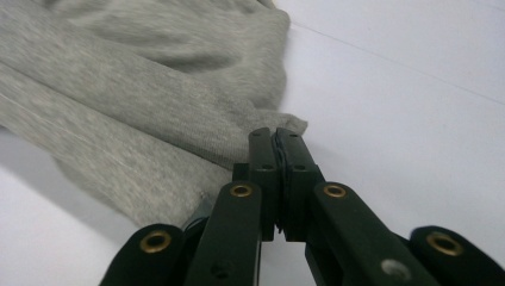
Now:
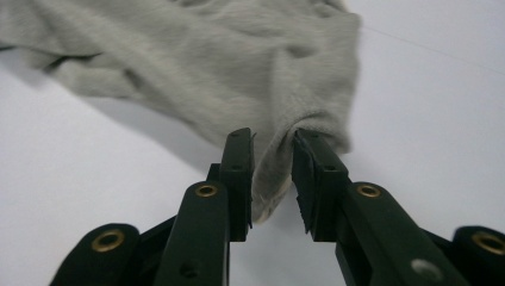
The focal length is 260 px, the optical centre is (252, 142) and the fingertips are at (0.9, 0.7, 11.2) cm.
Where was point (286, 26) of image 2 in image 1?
[193, 29]
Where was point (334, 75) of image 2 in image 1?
[251, 95]
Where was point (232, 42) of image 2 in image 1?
[123, 55]
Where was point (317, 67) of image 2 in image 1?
[231, 84]
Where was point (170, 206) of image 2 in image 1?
out of view
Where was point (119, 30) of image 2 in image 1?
out of view
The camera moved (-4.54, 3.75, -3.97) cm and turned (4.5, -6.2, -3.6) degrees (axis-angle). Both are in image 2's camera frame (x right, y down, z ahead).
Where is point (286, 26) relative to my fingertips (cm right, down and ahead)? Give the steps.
Same point in image 1: (193, 29)
Lens distortion: small
Without the rotation = (193, 29) rotated by (-4.5, 6.2, 3.6) degrees = (230, 52)
Disparity in x = 230 - 286 = -56 px
Pixels from centre = 230 - 252 = -22 px
Depth = (focal length * move right - pixels from centre * move ahead) / disparity = (260 * (-4.54) - (-22) * (-3.97)) / (-56) = (-1180.4 - 87.34) / (-56) = -1267.74 / (-56) = 22.6 cm
Right of the camera = (x - centre x) * depth / focal length = (286 - 252) * 22.6 / 260 = 3.0 cm
Down from the camera = (y - centre y) * depth / focal length = (26 - 142) * 22.6 / 260 = -10.1 cm
Offset = (right, down, depth) - fingertips = (3.0, -10.1, 22.6) - (0.9, 0.7, 11.2) = (2.1, -10.8, 11.4) cm
Between the fingers? no
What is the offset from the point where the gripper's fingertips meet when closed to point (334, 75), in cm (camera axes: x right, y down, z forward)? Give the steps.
Same point in image 1: (251, 95)
Lens distortion: small
Without the rotation = (251, 95) rotated by (-4.5, 6.2, 3.6) degrees = (281, 117)
Disparity in x = 281 - 334 = -53 px
Pixels from centre = 281 - 252 = 29 px
Depth = (focal length * move right - pixels from centre * move ahead) / disparity = (260 * (-4.54) - 29 * (-3.97)) / (-53) = (-1180.4 - (-115.13)) / (-53) = -1065.27 / (-53) = 20.1 cm
Right of the camera = (x - centre x) * depth / focal length = (334 - 252) * 20.1 / 260 = 6.3 cm
Down from the camera = (y - centre y) * depth / focal length = (75 - 142) * 20.1 / 260 = -5.2 cm
Offset = (right, down, depth) - fingertips = (6.3, -5.2, 20.1) - (0.9, 0.7, 11.2) = (5.4, -5.9, 8.9) cm
Between the fingers? no
